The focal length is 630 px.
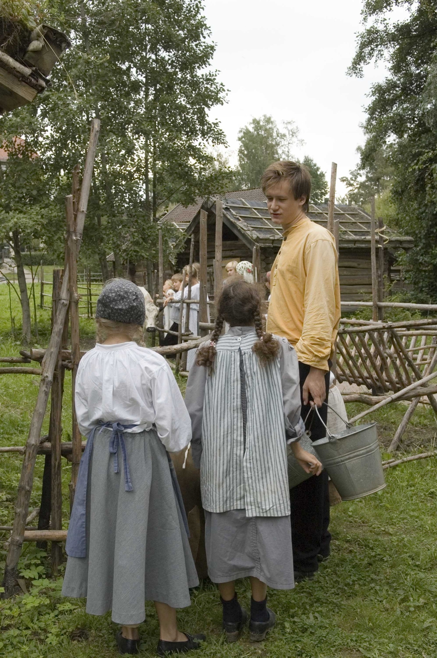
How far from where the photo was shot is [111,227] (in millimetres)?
15859

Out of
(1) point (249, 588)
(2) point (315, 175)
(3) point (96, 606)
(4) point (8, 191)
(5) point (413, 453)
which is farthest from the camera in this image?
(2) point (315, 175)

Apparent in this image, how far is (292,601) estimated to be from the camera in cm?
311

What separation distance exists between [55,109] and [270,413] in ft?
44.9

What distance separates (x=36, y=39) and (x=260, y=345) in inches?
72.4

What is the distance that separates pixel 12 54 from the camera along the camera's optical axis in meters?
3.06

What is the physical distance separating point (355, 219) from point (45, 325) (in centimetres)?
926

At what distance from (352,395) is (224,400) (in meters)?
2.48

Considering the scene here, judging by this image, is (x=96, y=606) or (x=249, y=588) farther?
(x=249, y=588)

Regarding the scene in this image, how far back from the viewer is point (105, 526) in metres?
2.61

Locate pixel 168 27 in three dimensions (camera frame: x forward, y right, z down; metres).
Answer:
(16.30, -1.30, -7.81)

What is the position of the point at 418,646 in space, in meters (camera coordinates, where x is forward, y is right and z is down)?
(2.76, 0.88, 1.39)

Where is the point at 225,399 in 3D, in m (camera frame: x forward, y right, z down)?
(2.78, 0.03, 0.31)

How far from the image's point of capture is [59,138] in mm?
15086

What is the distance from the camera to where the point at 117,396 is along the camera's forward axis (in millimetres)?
2592

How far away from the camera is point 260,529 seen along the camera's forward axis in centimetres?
271

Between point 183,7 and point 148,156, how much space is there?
163 inches

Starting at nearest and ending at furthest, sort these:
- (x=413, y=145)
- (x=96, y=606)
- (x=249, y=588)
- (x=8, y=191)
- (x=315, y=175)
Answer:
1. (x=96, y=606)
2. (x=249, y=588)
3. (x=8, y=191)
4. (x=413, y=145)
5. (x=315, y=175)

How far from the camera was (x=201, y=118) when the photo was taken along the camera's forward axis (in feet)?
55.6

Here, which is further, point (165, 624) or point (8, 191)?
point (8, 191)

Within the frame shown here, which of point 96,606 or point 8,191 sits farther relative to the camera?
point 8,191

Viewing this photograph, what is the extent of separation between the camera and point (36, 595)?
10.3 feet

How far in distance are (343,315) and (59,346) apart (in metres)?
14.9
